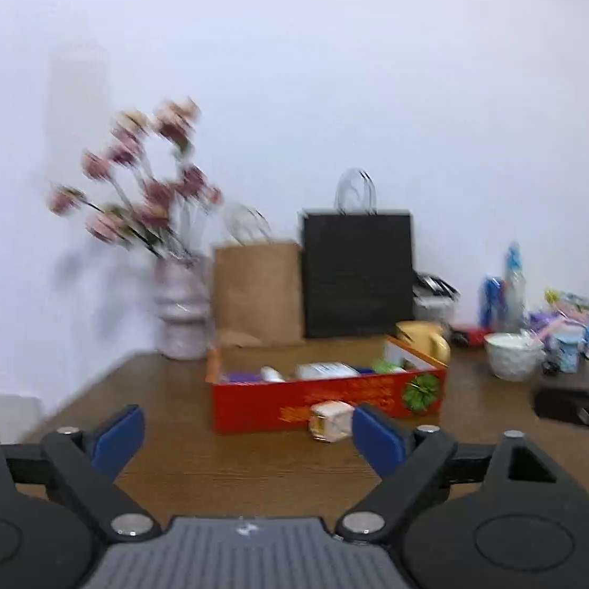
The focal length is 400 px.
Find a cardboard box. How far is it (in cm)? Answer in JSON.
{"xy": [258, 406], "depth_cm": 48.7}
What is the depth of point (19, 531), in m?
0.051
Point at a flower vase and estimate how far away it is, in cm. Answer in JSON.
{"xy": [182, 296], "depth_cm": 85.4}
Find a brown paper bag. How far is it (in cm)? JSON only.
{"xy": [258, 277], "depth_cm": 89.9}
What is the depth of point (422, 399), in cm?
50.1
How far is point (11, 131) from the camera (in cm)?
93.8
